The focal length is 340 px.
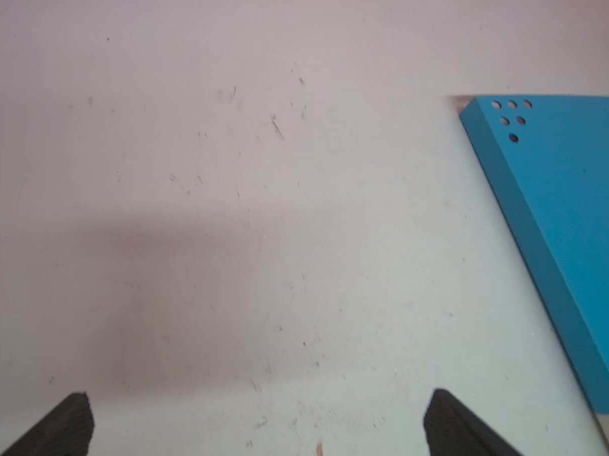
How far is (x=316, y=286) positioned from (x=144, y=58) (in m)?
0.21

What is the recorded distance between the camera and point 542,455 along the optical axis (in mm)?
219

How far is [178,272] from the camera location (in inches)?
7.78

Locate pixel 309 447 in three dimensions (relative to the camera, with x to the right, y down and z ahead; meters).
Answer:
(0.001, 0.111, 0.185)

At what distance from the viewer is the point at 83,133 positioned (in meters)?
0.21

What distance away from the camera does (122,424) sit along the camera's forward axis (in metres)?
0.16

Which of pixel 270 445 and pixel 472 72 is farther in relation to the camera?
pixel 472 72

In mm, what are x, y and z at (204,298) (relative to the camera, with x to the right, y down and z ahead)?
(-61, 40, 197)

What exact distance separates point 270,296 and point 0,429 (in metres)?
0.15

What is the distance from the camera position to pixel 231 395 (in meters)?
0.18

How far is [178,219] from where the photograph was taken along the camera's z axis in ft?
0.69

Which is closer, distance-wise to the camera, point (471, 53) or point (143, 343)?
point (143, 343)

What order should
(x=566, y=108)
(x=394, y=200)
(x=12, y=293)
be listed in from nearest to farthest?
(x=12, y=293) → (x=394, y=200) → (x=566, y=108)

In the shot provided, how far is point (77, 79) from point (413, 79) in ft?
0.91

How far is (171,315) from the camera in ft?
0.62

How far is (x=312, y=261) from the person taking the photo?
224mm

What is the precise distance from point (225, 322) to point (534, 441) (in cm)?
19.2

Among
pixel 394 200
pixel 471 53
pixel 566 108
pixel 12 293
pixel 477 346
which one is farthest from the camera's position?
pixel 471 53

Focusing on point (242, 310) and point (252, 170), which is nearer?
point (242, 310)

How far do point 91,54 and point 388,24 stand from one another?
26.5 cm

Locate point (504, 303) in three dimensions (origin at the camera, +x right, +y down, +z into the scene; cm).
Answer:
(13.0, 4.7, 25.0)

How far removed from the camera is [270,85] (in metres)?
0.27

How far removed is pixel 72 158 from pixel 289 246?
15.7 centimetres
